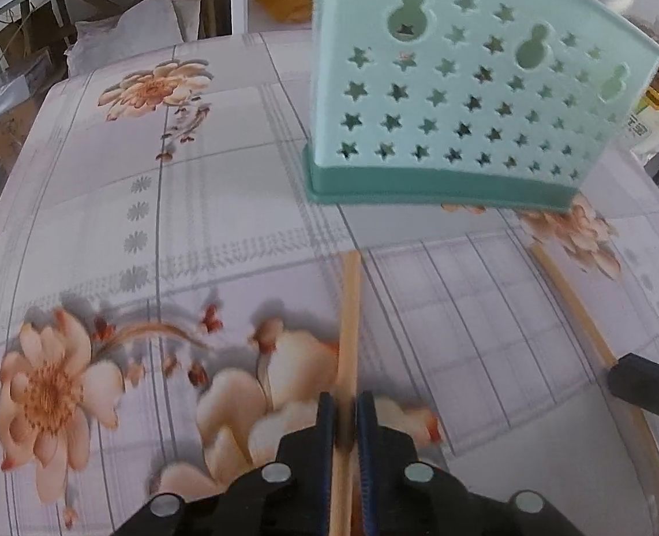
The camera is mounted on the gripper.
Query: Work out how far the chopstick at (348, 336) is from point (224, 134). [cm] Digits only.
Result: 16.7
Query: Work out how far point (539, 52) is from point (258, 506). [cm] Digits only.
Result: 19.1
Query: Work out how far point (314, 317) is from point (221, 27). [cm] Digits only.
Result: 159.3
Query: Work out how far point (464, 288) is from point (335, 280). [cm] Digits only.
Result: 6.2
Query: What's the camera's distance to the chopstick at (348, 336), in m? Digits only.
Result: 0.141
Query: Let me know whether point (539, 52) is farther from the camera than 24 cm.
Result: No.
